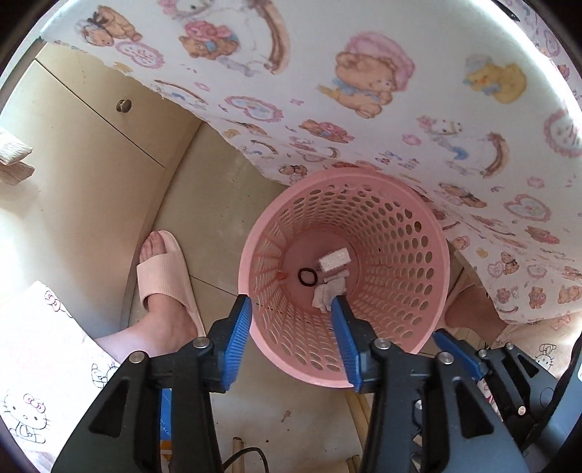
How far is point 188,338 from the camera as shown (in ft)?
1.140

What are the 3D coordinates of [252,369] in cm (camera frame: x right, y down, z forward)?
(-7.8, 26.4, 41.0)

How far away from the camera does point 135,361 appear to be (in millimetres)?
59

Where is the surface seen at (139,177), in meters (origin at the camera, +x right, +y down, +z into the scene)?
(-0.248, -0.109, 0.300)

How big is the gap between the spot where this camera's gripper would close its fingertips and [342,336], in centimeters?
4.6

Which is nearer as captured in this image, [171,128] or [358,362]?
[358,362]

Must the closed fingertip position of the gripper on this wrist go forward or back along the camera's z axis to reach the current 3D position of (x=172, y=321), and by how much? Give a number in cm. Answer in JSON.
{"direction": "forward", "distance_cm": 18.6}

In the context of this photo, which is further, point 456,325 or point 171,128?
point 456,325

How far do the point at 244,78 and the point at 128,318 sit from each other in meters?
0.526

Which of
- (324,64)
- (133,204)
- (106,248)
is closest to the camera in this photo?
(324,64)

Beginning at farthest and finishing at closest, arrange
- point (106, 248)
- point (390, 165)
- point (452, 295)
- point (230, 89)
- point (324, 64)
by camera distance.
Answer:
point (452, 295), point (106, 248), point (390, 165), point (230, 89), point (324, 64)

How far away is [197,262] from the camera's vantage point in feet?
1.356

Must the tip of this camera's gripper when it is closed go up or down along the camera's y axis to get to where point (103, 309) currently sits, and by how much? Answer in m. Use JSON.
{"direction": "down", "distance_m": 0.089}

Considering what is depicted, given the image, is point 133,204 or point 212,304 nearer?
point 133,204

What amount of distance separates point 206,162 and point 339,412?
63.9 cm

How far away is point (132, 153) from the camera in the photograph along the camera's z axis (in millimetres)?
254

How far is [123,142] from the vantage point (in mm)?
222

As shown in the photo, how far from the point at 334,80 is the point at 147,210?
418 mm

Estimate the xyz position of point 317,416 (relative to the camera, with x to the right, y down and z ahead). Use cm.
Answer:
(6.6, 40.8, 40.9)

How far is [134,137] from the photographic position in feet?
0.789

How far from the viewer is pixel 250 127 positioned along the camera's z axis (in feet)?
0.506

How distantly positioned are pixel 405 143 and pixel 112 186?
0.345 m

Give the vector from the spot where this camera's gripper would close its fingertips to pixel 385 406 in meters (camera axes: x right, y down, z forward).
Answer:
(0.027, 0.011, -0.085)

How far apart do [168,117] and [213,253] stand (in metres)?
0.269

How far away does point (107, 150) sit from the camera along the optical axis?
0.652 ft

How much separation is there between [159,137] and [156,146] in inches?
0.69

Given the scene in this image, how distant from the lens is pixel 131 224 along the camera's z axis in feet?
1.069
